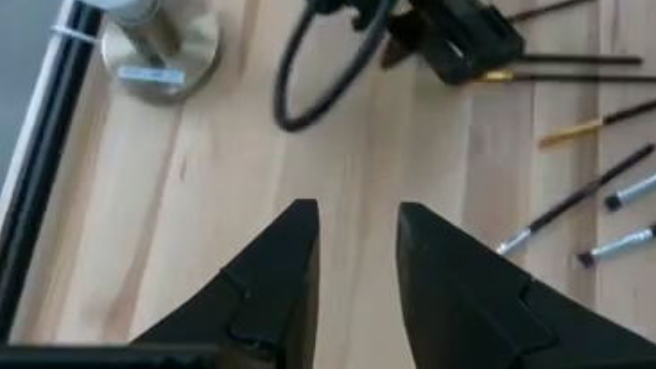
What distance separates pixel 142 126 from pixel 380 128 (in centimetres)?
19.1

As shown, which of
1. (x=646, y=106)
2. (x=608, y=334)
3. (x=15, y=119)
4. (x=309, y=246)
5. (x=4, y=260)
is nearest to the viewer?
(x=608, y=334)

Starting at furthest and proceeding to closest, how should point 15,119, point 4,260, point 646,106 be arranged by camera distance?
1. point 15,119
2. point 4,260
3. point 646,106

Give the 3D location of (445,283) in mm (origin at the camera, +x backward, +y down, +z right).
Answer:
(-78, 13, 15)

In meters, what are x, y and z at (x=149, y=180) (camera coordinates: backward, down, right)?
(-0.448, -0.004, -0.139)

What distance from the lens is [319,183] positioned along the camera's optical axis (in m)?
0.430

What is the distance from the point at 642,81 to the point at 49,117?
45.4 cm

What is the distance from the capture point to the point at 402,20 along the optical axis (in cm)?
35.2

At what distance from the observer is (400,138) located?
430 millimetres

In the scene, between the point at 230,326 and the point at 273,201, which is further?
the point at 273,201

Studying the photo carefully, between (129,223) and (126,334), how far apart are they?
81 mm

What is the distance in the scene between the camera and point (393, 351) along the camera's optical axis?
395 mm

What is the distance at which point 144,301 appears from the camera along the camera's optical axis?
1.395 ft

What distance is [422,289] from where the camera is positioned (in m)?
0.089

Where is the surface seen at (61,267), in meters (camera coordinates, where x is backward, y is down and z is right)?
(-0.439, 0.063, -0.204)

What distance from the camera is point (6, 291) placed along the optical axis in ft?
1.414

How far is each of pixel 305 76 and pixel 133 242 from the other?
0.602 ft

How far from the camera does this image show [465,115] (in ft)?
1.404

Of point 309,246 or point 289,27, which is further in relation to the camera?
point 289,27

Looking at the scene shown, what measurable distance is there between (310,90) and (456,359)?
0.385m

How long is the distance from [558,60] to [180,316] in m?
0.418

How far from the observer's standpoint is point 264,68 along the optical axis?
45.9 centimetres

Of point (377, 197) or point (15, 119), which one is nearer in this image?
point (377, 197)
